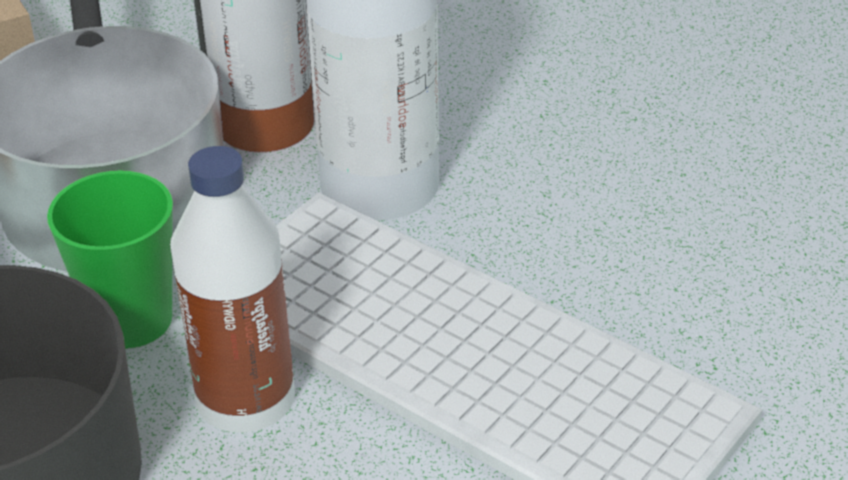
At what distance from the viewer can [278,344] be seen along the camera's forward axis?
92.8cm

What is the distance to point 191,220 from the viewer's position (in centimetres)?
87.1

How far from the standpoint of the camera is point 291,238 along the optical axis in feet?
3.512

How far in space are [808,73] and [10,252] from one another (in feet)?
2.087

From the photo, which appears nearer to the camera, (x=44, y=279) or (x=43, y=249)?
(x=44, y=279)

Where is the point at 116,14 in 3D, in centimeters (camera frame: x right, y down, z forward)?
(-26.4, -19.3, 132.5)

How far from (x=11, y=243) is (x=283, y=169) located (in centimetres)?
20.5

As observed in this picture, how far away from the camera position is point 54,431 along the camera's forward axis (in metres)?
0.954

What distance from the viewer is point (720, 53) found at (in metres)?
1.266

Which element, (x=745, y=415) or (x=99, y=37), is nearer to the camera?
(x=745, y=415)

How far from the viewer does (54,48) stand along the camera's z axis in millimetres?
1131

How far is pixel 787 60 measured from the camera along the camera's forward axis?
1257mm

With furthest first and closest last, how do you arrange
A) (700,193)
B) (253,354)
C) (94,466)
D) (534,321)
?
(700,193)
(534,321)
(253,354)
(94,466)

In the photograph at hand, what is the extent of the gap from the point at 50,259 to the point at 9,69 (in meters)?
0.147

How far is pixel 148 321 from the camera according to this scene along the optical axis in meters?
1.002

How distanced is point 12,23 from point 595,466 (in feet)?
1.938

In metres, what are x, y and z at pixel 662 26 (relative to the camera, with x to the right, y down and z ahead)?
(0.200, -0.179, 1.298)
